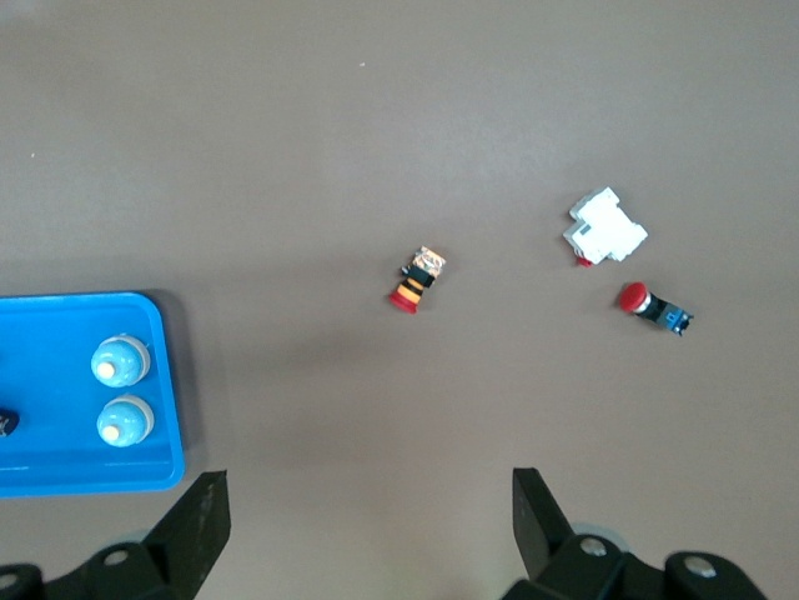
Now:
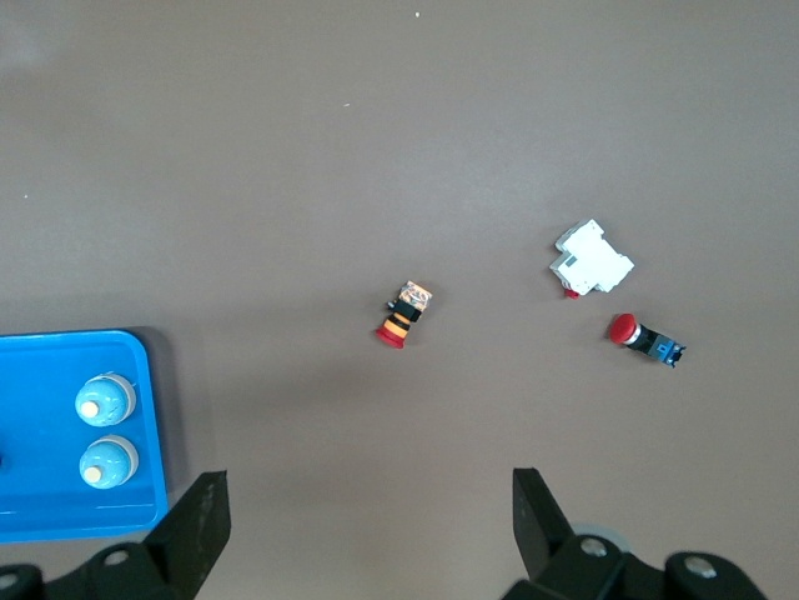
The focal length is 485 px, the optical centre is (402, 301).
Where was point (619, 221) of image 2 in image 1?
[635, 190]
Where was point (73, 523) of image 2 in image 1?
[92, 478]
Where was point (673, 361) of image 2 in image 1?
[680, 330]
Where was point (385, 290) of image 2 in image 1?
[398, 255]
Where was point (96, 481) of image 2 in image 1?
[114, 440]
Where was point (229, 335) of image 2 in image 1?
[242, 298]
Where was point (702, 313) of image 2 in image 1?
[711, 282]
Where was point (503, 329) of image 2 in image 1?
[515, 296]
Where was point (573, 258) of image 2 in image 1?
[587, 226]
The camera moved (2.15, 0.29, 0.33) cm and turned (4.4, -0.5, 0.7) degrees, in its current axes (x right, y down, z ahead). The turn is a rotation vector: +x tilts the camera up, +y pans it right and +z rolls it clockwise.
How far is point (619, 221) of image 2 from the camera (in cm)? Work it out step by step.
In image 1: (635, 190)
Lens distortion: small
Without the rotation = (635, 190) rotated by (-4.4, 0.5, -0.7) degrees = (636, 225)
Parallax in x = 636 - 619 = 17 px
Pixels from centre = 636 - 402 = 234 px
Depth = (focal length · move right - pixels from centre · move ahead) / parallax = (485 · 2.15 - 234 · 0.33) / 17 = (1042.75 - 77.22) / 17 = 965.53 / 17 = 56.8 cm
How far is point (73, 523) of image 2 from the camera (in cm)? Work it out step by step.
In image 1: (92, 478)
Lens distortion: small
Without the rotation = (92, 478) rotated by (-4.4, 0.5, -0.7) degrees = (91, 524)
Parallax in x = 91 - 73 = 18 px
Pixels from centre = 91 - 402 = -311 px
Depth = (focal length · move right - pixels from centre · move ahead) / parallax = (485 · 2.15 - (-311) · 0.33) / 18 = (1042.75 - (-102.63)) / 18 = 1145.38 / 18 = 63.6 cm
